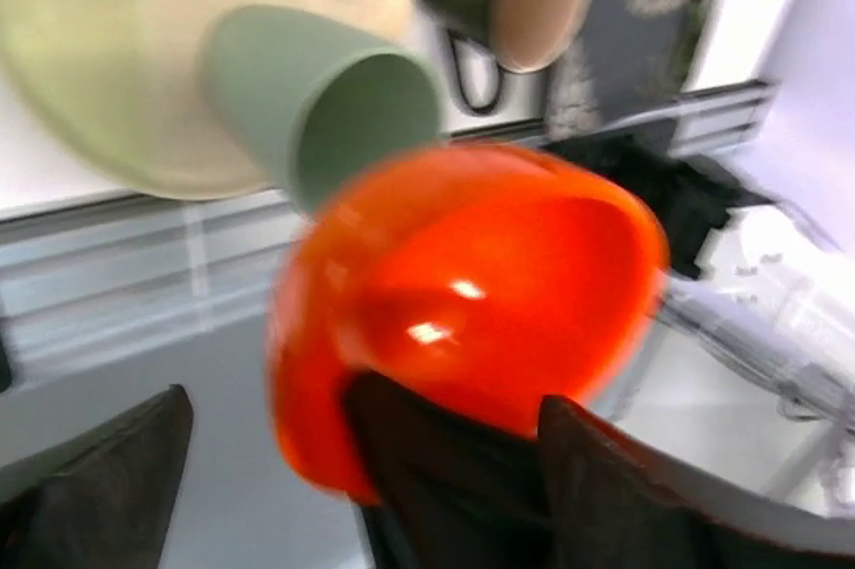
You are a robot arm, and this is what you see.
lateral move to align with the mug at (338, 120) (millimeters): left by 20
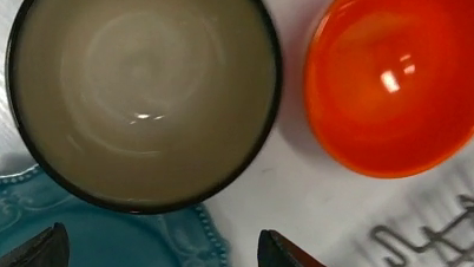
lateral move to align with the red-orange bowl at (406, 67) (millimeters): right by 134
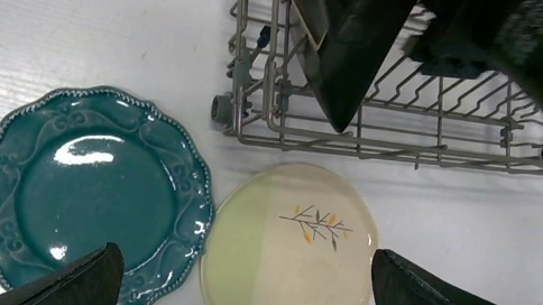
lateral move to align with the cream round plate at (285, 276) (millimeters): right by 28
